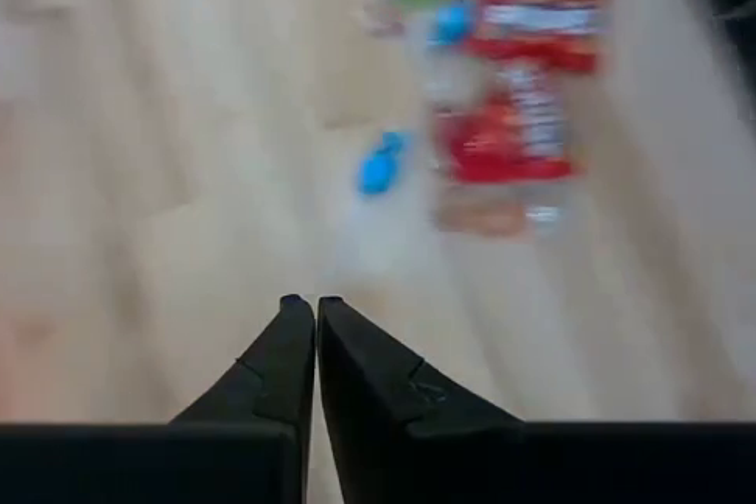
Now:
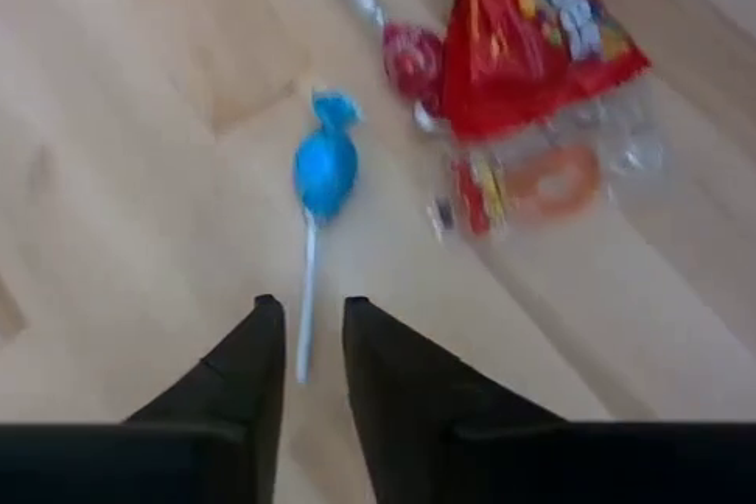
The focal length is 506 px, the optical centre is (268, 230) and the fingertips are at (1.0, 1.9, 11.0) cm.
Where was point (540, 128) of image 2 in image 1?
[500, 187]
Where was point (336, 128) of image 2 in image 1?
[391, 154]
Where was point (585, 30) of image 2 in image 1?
[543, 145]
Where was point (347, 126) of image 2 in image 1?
[398, 154]
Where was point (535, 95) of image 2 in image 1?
[502, 170]
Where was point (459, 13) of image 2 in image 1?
[477, 112]
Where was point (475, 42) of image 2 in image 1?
[478, 131]
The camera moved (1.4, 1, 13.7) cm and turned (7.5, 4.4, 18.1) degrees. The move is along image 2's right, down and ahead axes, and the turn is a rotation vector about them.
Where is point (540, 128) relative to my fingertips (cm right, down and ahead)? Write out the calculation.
Match in image 1: (500, 187)
Lens distortion: small
Corrected for the turn = (500, 187) rotated by (-7.5, -4.4, -18.1) degrees = (439, 191)
Disparity in x = 439 - 540 = -101 px
Pixels from centre = 439 - 268 = 171 px
Depth = (focal length * move right - pixels from centre * move ahead) / disparity = (506 * 1.4 - 171 * 13.7) / (-101) = (708.4 - 2342.7) / (-101) = -1634.3 / (-101) = 16.2 cm
Right of the camera = (x - centre x) * depth / focal length = (540 - 268) * 16.2 / 506 = 8.7 cm
Down from the camera = (y - centre y) * depth / focal length = (128 - 230) * 16.2 / 506 = -3.3 cm
Offset = (right, down, depth) - fingertips = (8.7, -3.3, 16.2) - (1.0, 1.9, 11.0) = (7.7, -5.2, 5.2) cm
Between the fingers? no
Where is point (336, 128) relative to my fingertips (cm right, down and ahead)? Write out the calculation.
Match in image 1: (391, 154)
Lens distortion: small
Corrected for the turn = (391, 154) rotated by (-7.5, -4.4, -18.1) degrees = (331, 193)
Disparity in y = 193 - 128 = 65 px
Pixels from centre = 193 - 230 = -37 px
Depth = (focal length * move down - pixels from centre * move ahead) / disparity = (506 * 1 - (-37) * 13.7) / 65 = (506 - (-506.9)) / 65 = 1012.9 / 65 = 15.6 cm
Right of the camera = (x - centre x) * depth / focal length = (336 - 268) * 15.6 / 506 = 2.1 cm
Down from the camera = (y - centre y) * depth / focal length = (128 - 230) * 15.6 / 506 = -3.1 cm
Offset = (right, down, depth) - fingertips = (2.1, -3.1, 15.6) - (1.0, 1.9, 11.0) = (1.1, -5.0, 4.6) cm
Between the fingers? no
